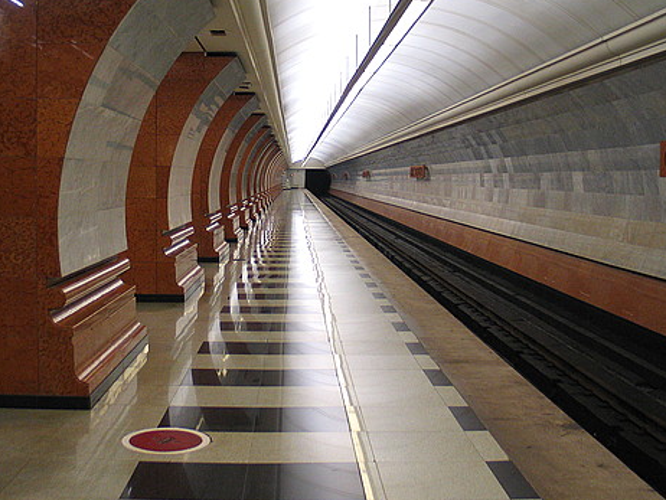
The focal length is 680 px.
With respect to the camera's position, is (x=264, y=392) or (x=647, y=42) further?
(x=647, y=42)

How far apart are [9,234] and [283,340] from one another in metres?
2.67

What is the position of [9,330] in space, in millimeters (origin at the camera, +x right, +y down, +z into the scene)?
(-2043, 510, 4265)

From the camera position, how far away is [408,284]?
1096 centimetres

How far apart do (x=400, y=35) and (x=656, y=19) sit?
222cm

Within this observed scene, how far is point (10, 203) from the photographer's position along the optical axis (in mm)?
4238

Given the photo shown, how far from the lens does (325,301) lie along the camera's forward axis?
8142mm

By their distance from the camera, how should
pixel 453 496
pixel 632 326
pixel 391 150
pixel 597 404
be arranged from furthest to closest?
pixel 391 150
pixel 632 326
pixel 597 404
pixel 453 496

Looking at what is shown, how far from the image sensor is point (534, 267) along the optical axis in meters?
10.8

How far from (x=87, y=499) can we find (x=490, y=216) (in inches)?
448

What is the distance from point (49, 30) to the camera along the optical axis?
4.18 metres

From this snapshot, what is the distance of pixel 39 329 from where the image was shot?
4.28 metres

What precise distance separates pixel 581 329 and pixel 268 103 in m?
8.03

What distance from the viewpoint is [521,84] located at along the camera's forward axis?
8.96 m

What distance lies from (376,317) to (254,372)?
234 cm

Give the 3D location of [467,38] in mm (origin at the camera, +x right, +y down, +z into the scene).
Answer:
(1897, -2986, 9590)

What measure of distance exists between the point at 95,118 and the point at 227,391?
2.06 metres

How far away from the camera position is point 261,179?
113ft

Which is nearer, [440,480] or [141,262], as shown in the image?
[440,480]

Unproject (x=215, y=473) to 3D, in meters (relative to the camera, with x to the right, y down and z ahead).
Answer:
(-0.58, 1.09, 3.37)

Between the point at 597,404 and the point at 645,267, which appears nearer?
the point at 597,404

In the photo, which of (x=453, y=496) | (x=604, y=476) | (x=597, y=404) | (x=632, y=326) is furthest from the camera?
(x=632, y=326)

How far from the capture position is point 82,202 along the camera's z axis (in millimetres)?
4681
